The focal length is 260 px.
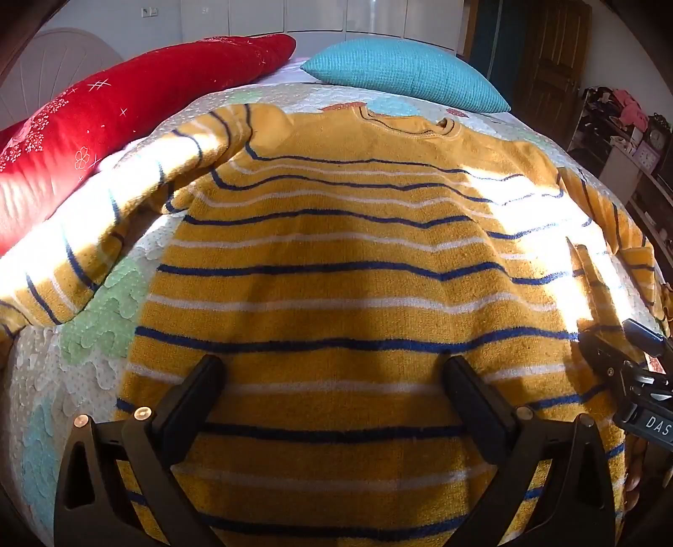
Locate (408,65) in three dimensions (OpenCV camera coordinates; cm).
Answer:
(14.3, -41.3, 35.0)

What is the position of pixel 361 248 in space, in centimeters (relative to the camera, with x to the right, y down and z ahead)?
(1.5, -1.7, 13.4)

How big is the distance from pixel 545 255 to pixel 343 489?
0.629 ft

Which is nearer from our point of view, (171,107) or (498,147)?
(498,147)

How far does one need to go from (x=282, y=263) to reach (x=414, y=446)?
0.10 meters

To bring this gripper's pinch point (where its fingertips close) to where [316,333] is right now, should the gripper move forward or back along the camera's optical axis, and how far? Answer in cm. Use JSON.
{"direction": "back", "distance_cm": 2.3}

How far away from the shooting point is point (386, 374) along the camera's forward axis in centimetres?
9.6

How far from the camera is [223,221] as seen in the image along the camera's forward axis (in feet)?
0.50

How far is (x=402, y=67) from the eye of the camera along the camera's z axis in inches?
13.92

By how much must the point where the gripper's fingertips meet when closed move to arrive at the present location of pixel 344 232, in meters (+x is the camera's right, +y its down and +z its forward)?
(0.006, -0.062, 0.011)

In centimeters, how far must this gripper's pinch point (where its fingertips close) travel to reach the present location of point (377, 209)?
9.1

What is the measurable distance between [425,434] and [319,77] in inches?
21.47

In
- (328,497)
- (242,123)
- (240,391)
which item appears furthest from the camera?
(242,123)

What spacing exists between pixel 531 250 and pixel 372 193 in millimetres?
125

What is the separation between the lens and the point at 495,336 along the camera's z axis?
0.332 feet

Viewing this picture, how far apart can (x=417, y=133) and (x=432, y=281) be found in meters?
0.22

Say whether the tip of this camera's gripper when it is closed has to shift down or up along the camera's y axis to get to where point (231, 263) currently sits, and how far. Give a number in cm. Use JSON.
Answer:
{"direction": "up", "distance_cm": 4.5}

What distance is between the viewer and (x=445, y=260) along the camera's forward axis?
13.6 centimetres

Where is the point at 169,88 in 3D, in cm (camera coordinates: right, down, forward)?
(-30.0, -35.1, 30.0)

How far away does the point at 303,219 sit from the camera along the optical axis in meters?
0.15

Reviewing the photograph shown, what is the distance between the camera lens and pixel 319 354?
3.99 inches

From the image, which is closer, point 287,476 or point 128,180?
point 287,476

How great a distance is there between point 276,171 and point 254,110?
0.12 metres

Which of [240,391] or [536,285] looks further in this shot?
[536,285]

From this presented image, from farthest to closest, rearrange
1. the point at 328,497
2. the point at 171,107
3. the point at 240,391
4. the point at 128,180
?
the point at 171,107, the point at 128,180, the point at 240,391, the point at 328,497

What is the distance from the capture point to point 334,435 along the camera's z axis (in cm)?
8.0

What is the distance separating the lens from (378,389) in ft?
0.30
